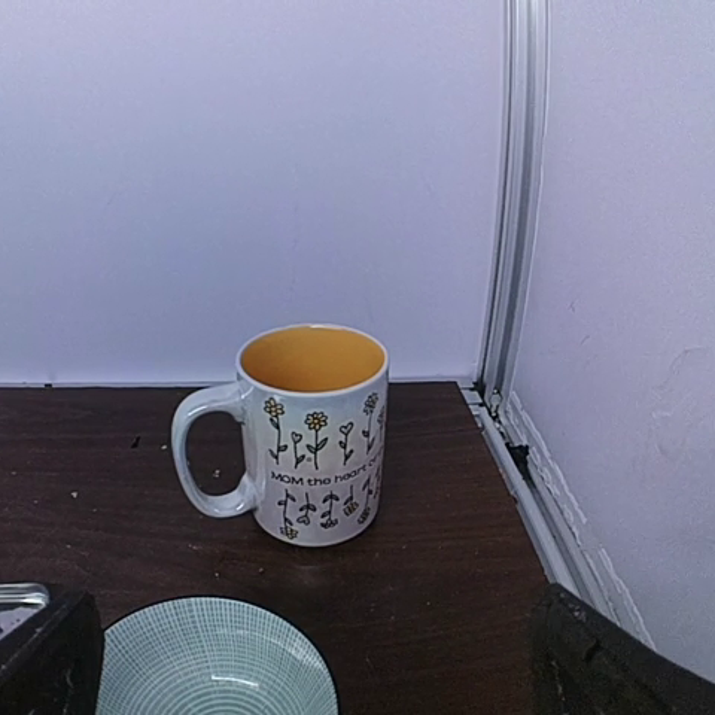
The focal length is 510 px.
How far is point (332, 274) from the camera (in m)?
0.477
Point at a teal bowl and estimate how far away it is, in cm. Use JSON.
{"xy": [203, 656], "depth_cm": 20.5}
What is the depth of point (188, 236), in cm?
46.0
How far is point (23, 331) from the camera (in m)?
0.500
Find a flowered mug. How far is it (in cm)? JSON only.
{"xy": [306, 398], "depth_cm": 24.9}
